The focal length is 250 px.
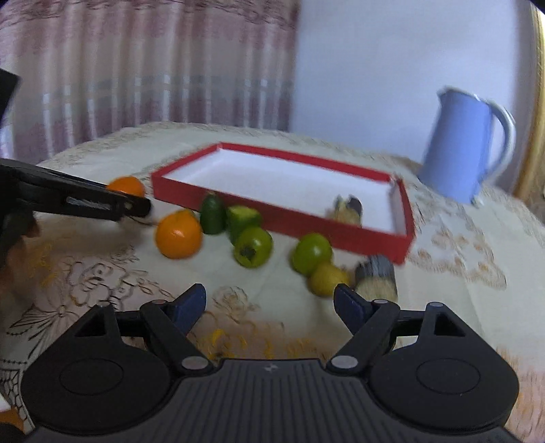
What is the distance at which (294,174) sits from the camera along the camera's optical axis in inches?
16.27

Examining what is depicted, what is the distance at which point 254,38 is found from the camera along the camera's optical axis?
3.488 ft

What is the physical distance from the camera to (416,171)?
0.546m

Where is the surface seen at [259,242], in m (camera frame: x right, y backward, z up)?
(-0.009, -0.208, -0.013)

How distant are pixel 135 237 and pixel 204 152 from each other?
21.4 centimetres

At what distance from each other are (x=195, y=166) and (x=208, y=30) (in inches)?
35.31

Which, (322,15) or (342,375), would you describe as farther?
(322,15)

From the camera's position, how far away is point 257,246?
20.6cm

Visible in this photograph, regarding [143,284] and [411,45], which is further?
[411,45]

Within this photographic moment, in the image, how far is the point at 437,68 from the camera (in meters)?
0.753

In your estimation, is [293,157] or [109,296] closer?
[109,296]

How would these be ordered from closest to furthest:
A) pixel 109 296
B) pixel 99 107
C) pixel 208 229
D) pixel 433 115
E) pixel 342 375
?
pixel 342 375, pixel 109 296, pixel 208 229, pixel 99 107, pixel 433 115

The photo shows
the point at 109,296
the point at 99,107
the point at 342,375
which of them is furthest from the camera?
the point at 99,107

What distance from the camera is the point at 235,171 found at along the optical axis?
410mm

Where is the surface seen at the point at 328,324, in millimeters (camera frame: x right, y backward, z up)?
(43, -173, -71)

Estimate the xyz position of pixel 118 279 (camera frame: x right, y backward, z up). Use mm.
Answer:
(-126, -182, -43)

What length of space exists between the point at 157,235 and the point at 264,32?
133.0 centimetres

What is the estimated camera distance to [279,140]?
626 millimetres

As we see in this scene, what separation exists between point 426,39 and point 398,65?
206 millimetres

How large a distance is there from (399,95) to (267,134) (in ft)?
2.389

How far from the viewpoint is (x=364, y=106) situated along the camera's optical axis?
1.082 m

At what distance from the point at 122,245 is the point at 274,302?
0.161 metres

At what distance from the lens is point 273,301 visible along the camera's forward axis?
190mm
